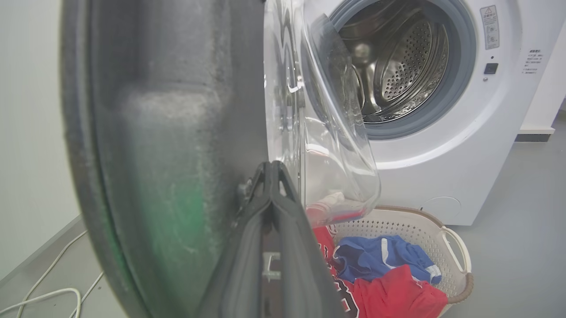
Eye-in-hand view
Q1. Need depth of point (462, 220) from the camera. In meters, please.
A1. Approx. 0.625 metres

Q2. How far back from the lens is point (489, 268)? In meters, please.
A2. Approx. 0.541 metres

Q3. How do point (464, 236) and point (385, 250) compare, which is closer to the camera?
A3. Point (385, 250)

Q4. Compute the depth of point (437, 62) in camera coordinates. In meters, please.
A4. Approx. 0.479 metres

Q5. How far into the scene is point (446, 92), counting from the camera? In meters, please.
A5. Approx. 0.479 metres

